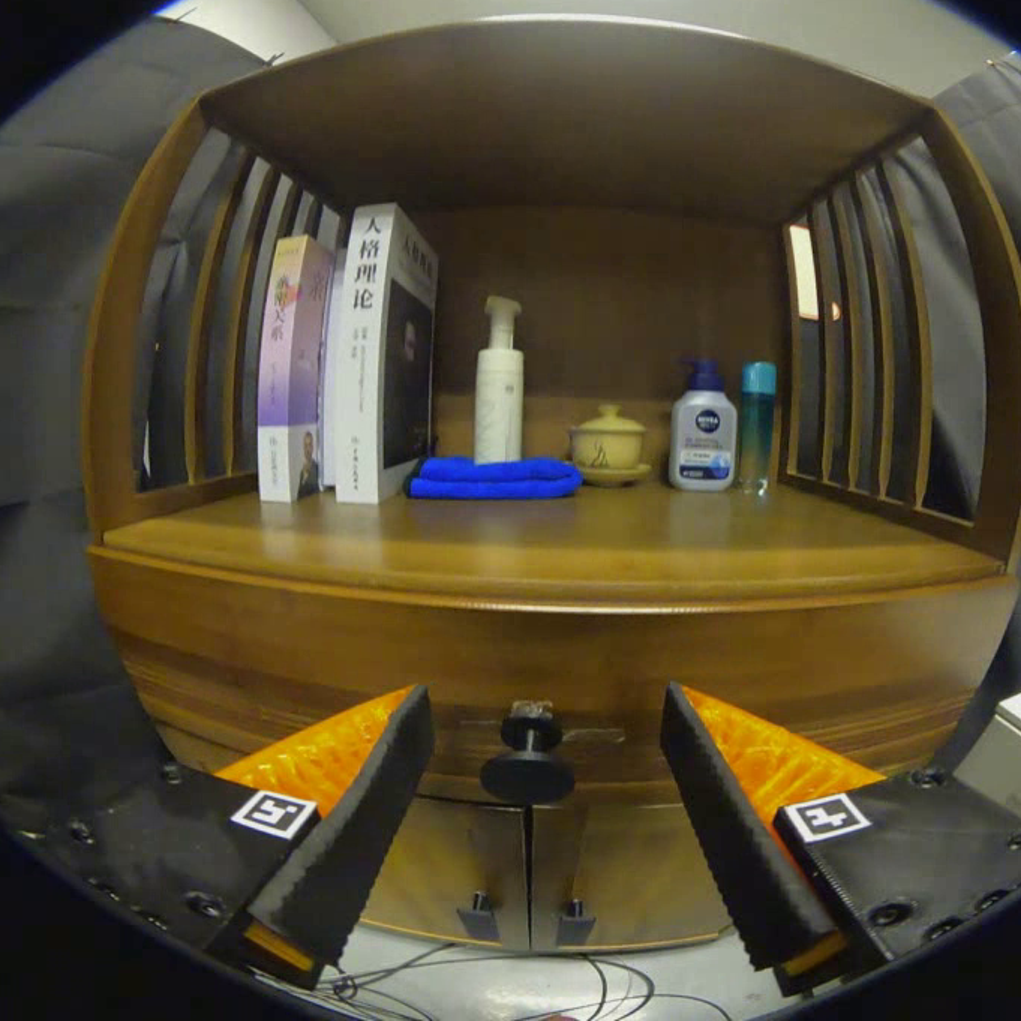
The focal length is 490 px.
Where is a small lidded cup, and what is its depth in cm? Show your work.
Pixel: (609, 440)
Edges: (571, 451), (644, 442)
Apparent size = sqrt((644 - 571)**2 + (451 - 442)**2) = 74 px
Actual size ~ 6.5 cm
Distance = focal length * actual size / apparent size = 490 * 6.5 / 74 = 43.0 cm
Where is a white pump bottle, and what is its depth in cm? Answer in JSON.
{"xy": [498, 384], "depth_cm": 41.0}
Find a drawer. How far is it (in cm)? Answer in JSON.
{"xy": [550, 676], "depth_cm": 18.9}
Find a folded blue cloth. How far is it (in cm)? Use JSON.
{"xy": [495, 479], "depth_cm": 36.7}
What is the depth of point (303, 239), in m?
0.279
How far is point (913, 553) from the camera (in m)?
0.225
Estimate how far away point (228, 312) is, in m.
0.294
